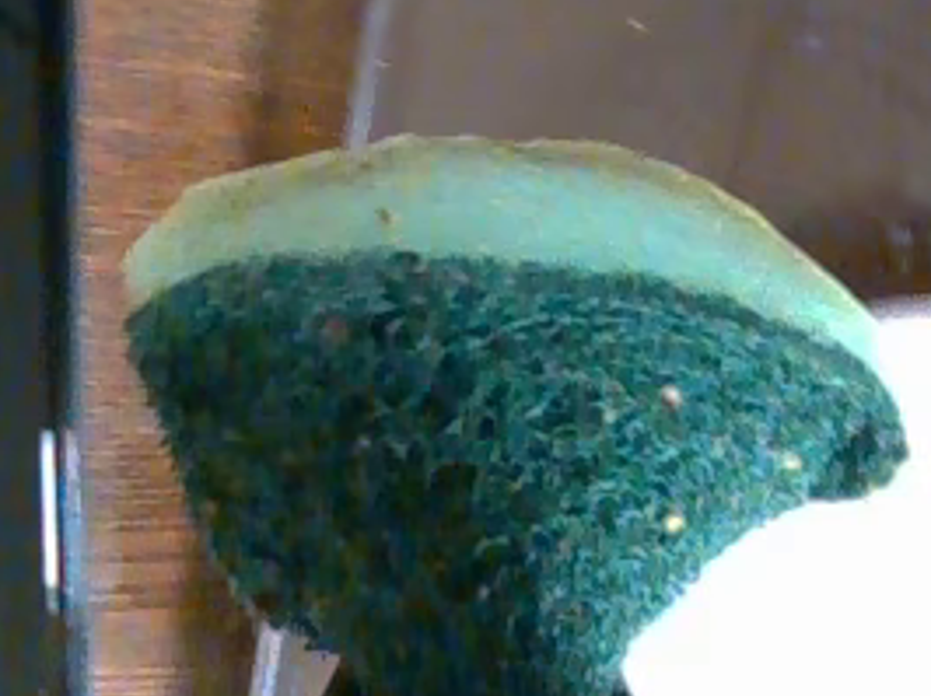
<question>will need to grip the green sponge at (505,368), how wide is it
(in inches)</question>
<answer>I'd estimate 1.8 in.</answer>
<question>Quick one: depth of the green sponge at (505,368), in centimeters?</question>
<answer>7.4 cm, roughly.</answer>
